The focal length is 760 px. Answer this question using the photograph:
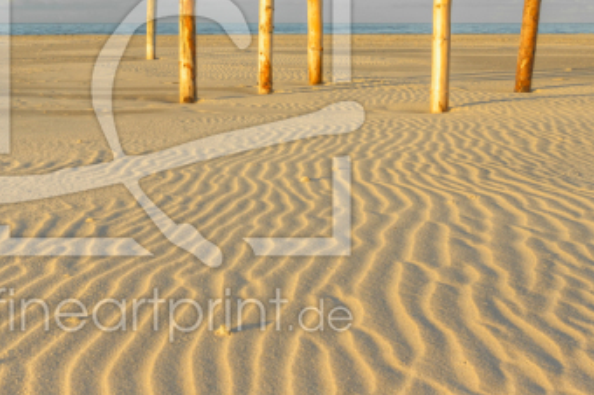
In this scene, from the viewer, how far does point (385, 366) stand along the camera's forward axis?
3.77m

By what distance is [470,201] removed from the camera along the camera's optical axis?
7.02 metres

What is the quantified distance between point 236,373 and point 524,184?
16.3 feet

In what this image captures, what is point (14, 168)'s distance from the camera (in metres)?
7.91

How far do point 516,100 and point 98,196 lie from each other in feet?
32.4

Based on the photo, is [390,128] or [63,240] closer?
[63,240]

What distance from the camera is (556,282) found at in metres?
5.02

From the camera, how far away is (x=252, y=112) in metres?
12.8

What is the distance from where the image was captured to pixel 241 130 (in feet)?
35.8

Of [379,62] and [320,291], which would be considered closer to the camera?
[320,291]

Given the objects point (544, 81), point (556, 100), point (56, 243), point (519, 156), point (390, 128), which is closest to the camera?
point (56, 243)

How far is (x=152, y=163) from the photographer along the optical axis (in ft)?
27.6

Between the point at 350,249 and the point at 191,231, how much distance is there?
1202 millimetres

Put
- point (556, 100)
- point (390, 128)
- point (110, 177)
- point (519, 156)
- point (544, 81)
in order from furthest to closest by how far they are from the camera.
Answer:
point (544, 81), point (556, 100), point (390, 128), point (519, 156), point (110, 177)

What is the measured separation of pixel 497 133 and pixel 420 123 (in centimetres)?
121

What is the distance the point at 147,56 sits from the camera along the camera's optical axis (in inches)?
983

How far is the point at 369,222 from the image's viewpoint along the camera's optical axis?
624 centimetres

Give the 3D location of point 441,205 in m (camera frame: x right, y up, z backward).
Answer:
(1.20, -0.05, -6.85)

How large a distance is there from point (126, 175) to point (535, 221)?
3855 millimetres

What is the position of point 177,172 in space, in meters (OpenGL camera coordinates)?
(-1.28, 0.27, -8.01)

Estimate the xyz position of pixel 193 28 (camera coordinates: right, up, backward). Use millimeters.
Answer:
(-1781, 2893, -12776)

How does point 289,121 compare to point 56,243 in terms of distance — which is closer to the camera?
point 56,243

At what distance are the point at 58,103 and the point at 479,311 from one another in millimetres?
11096
